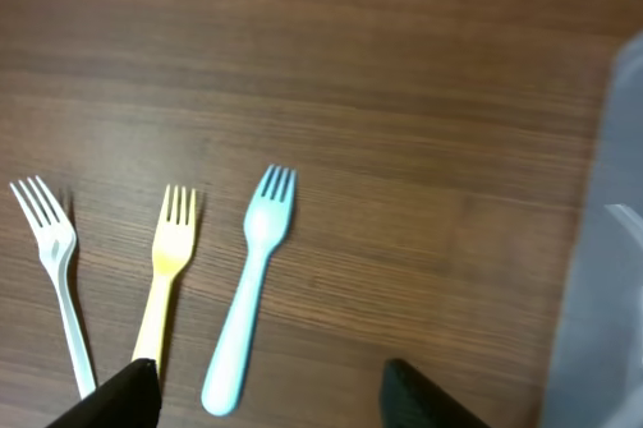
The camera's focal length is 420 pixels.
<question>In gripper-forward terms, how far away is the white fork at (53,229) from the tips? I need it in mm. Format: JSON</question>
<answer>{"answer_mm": 173}</answer>
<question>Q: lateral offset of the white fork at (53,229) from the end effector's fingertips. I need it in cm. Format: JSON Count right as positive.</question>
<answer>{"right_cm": -14.5}</answer>
